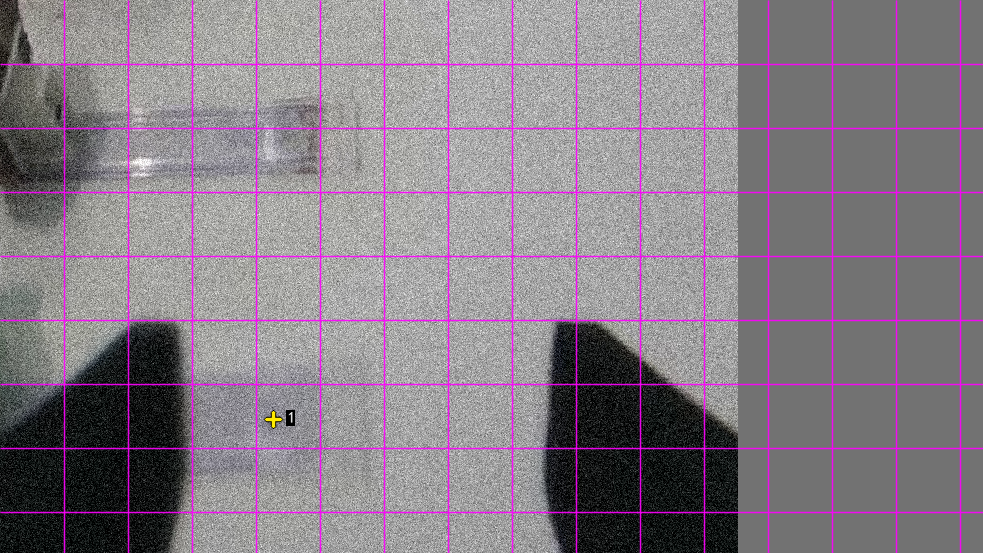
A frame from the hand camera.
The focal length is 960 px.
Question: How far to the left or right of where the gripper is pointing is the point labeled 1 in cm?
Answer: 2.9 left

